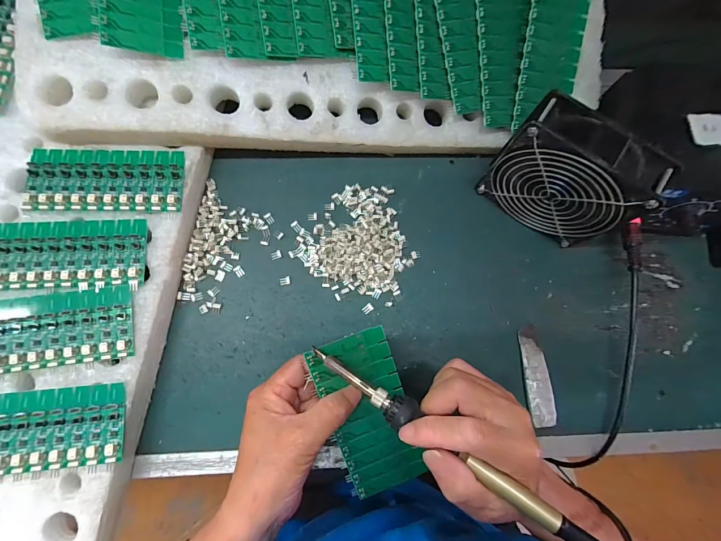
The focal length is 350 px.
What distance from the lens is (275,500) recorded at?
8.54 inches

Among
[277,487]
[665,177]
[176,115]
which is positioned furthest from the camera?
[176,115]

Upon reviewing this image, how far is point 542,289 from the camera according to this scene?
1.216ft

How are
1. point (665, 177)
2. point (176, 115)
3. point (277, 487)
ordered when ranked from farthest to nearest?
point (176, 115) > point (665, 177) > point (277, 487)

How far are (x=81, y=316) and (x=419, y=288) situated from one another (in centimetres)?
31.1

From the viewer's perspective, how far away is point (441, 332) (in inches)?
13.90

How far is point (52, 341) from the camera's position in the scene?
0.291m

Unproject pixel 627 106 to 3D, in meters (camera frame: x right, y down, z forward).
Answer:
(0.259, -0.158, 0.343)

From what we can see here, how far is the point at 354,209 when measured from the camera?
14.59 inches

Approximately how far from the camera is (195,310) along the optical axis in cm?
34.0

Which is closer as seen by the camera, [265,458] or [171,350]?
[265,458]

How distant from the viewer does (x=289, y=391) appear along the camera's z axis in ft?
0.849

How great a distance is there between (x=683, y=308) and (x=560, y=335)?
0.133 meters

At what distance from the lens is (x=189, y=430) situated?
32.0 cm

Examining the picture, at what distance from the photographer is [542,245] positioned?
375 mm

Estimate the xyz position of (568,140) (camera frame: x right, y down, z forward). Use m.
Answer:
(0.162, -0.101, 0.276)

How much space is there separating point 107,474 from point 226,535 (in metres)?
0.139

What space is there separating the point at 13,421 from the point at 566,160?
0.493 metres

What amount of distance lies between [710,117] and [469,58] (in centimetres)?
22.0

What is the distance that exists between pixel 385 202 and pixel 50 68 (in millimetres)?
324

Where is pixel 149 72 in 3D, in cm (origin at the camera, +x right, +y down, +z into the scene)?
(-19.0, -17.8, 31.3)

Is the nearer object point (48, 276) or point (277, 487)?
point (277, 487)

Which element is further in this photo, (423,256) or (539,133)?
(423,256)
